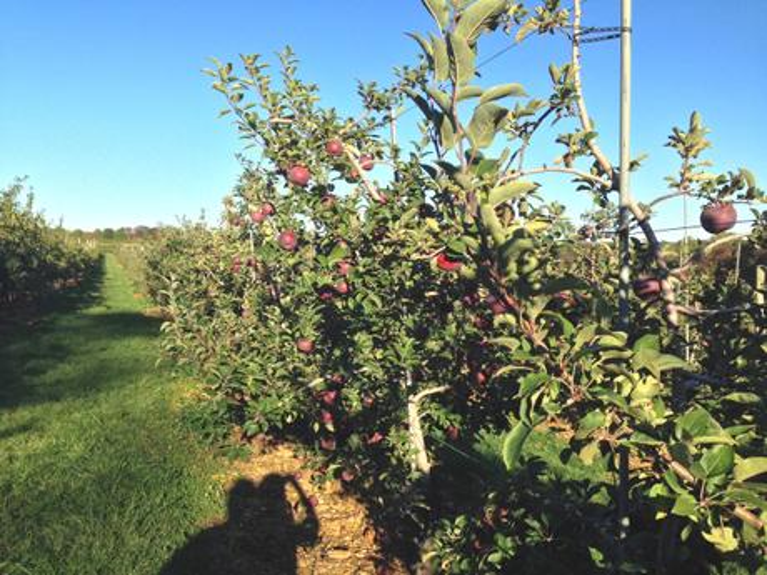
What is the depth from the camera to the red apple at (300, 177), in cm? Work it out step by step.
Opposite edges: (287, 175), (311, 175)
Actual size parallel to the image plane ≈ 11.8 cm
Size in pixels = 311 - 287 = 24 px
Focal length ≈ 570 px
Depth = focal length · actual size / size in pixels = 570 · 11.8 / 24 = 280.2 cm
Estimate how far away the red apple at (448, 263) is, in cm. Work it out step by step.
Opposite edges: (435, 258), (460, 268)
Actual size parallel to the image plane ≈ 9.5 cm
Size in pixels = √((460 - 435)² + (268 - 258)²) = 27 px
Depth = focal length · actual size / size in pixels = 570 · 9.5 / 27 = 200.6 cm
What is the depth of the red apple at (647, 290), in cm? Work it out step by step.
Opposite edges: (633, 288), (661, 288)
Actual size parallel to the image plane ≈ 8.2 cm
Size in pixels = 661 - 633 = 28 px
Depth = focal length · actual size / size in pixels = 570 · 8.2 / 28 = 166.9 cm
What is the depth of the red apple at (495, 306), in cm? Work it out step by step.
Opposite edges: (491, 295), (502, 313)
Actual size parallel to the image plane ≈ 6.2 cm
Size in pixels = √((502 - 491)² + (313 - 295)²) = 21 px
Depth = focal length · actual size / size in pixels = 570 · 6.2 / 21 = 168.3 cm
